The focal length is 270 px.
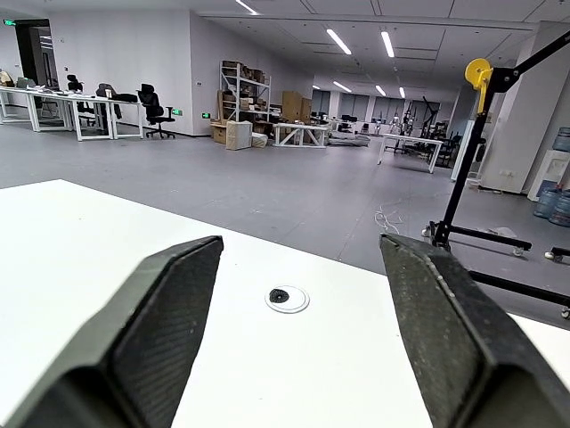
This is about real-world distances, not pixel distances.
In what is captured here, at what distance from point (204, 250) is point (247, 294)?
291 mm

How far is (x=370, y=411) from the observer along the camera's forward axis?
0.238 meters

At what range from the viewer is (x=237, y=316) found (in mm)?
325

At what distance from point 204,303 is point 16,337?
1.031 feet

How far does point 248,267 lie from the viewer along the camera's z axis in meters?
0.423

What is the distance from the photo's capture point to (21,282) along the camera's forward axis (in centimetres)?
33.6

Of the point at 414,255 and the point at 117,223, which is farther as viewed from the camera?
the point at 117,223

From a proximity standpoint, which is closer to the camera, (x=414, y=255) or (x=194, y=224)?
(x=414, y=255)

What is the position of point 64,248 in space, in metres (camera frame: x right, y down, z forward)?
(-0.355, 0.033, 0.416)

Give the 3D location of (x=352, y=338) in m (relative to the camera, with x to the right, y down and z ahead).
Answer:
(0.066, 0.129, 0.313)

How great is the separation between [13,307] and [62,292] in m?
0.045

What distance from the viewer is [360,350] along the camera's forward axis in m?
0.298

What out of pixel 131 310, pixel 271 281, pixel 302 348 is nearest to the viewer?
pixel 131 310

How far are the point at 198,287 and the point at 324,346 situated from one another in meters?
0.251

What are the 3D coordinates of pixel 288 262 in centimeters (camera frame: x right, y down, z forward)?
(-1.1, 5.9, 45.0)

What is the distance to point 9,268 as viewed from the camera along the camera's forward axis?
35.6cm

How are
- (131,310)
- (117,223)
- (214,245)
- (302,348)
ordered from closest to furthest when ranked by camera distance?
(131,310) < (214,245) < (302,348) < (117,223)

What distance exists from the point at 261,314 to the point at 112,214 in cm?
41.4

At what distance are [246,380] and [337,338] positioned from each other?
0.366ft

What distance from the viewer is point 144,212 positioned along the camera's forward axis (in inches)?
22.41

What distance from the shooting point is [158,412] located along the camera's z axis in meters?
0.062

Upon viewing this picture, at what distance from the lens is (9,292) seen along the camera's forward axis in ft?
1.041

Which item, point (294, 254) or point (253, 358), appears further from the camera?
point (294, 254)
